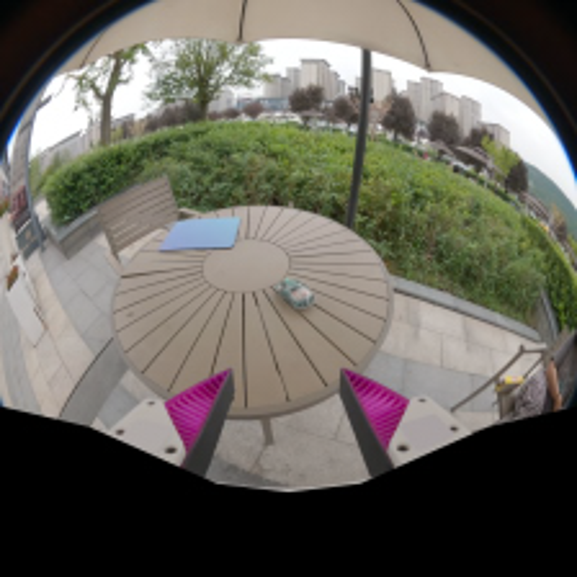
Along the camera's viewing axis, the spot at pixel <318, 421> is 101 centimeters out.
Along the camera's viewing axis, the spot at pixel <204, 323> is 46 centimeters out.
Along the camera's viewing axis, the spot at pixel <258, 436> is 93 centimeters out.
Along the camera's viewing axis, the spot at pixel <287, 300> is 51 centimeters out.
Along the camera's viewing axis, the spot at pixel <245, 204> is 218 centimeters out.
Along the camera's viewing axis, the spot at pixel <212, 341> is 42 centimeters out.
